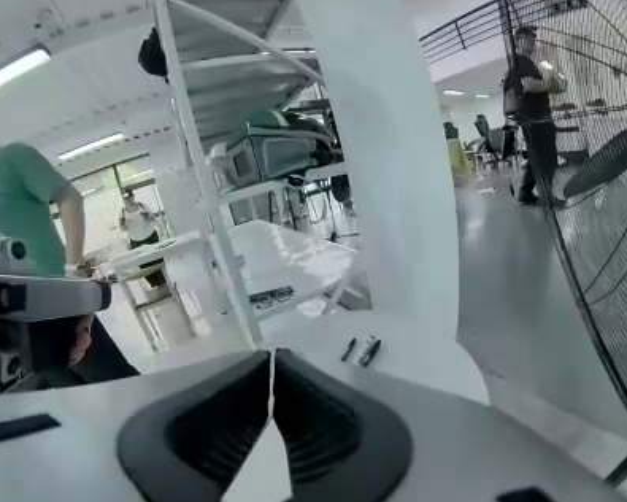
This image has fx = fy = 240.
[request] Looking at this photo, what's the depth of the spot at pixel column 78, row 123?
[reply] about 235.7 cm
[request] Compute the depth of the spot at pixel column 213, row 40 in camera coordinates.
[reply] about 94.0 cm
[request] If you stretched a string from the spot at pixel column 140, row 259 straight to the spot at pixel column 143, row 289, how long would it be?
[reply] about 29.0 cm
